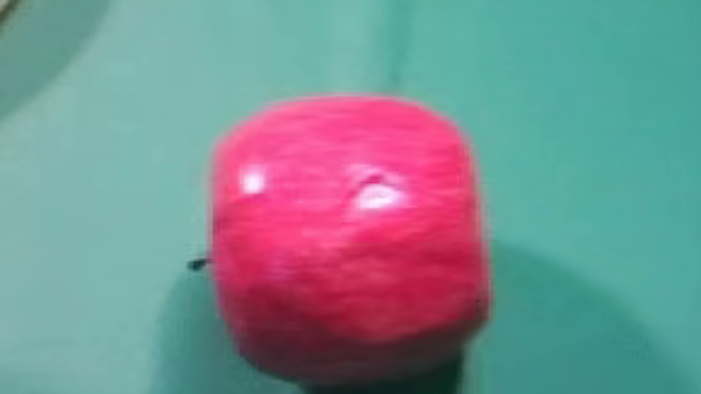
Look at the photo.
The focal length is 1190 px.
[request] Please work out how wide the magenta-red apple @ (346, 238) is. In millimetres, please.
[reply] 66 mm
